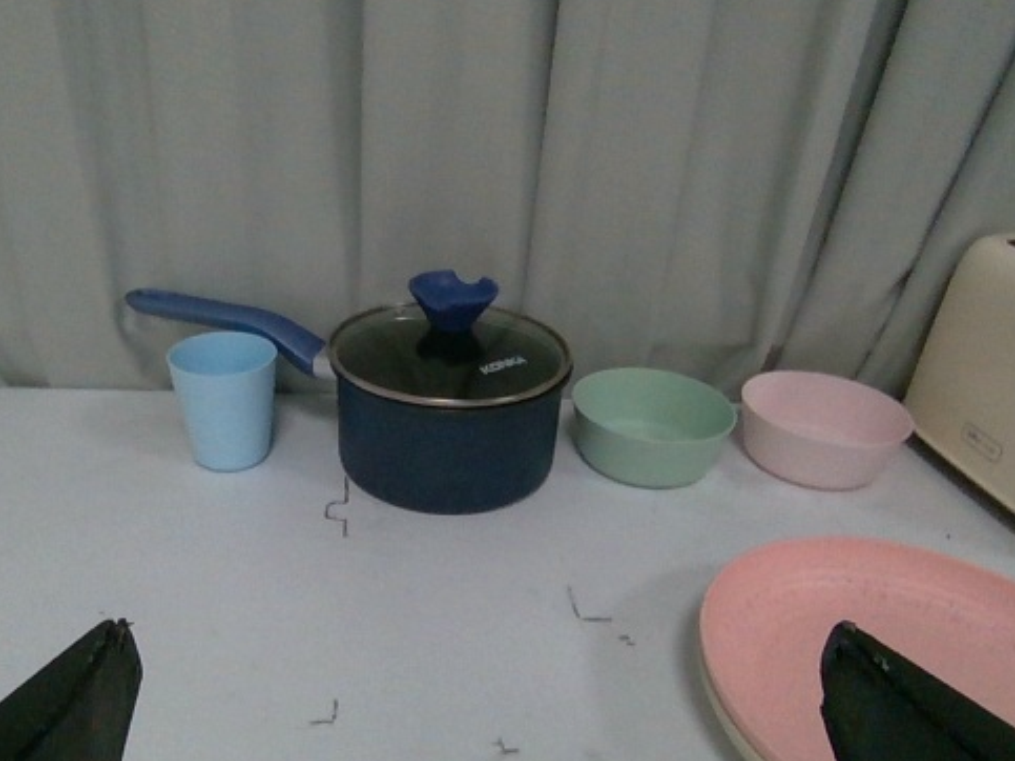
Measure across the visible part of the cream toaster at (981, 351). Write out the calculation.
Physical size ≈ 18.2 cm
Edge pixels: (981, 238), (981, 488)
Size in the image = 488 - 238 = 250 px
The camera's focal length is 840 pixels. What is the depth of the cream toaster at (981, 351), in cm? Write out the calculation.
Depth = focal length × physical size / size in the image = 840 × 18.2 / 250 = 61.2 cm
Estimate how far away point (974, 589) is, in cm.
47.4
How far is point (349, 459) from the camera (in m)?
0.600
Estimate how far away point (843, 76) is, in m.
0.553
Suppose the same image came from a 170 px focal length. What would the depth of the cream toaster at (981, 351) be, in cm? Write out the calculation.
Depth = focal length × physical size / size in the image = 170 × 18.2 / 250 = 12.4 cm
